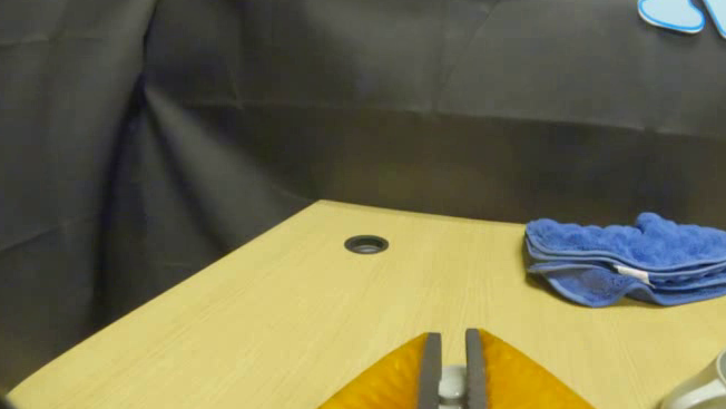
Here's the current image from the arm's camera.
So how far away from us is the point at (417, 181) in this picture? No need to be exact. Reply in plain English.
The camera is 56cm from the point at (417, 181).
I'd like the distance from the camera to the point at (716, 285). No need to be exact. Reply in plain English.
Maybe 26cm.
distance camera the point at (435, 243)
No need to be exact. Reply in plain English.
Approximately 47cm.
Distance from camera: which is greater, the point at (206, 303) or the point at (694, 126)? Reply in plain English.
The point at (694, 126), I'd say.
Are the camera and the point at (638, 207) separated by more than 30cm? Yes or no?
yes
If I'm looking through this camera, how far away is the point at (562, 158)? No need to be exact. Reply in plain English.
Estimated at 46cm.
